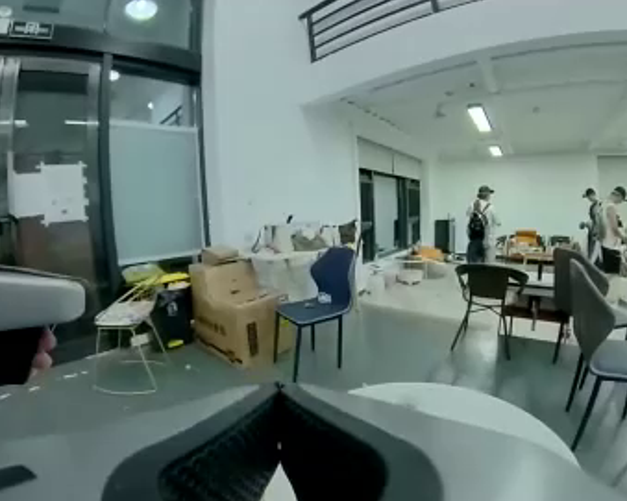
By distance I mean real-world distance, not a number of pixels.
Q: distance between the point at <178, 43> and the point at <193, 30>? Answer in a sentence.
Between the point at <178, 43> and the point at <193, 30>, the distance is 0.25 m.
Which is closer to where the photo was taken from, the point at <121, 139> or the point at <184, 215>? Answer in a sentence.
Checking the point at <121, 139> against the point at <184, 215>, the one with less depth is the point at <121, 139>.
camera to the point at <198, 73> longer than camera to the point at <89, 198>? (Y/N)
Y
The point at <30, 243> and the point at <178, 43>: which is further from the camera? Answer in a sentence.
Between the point at <30, 243> and the point at <178, 43>, the greater distance from the camera belongs to the point at <178, 43>.
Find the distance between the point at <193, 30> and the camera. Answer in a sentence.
From where the picture was taken, the point at <193, 30> is about 2.29 m away.
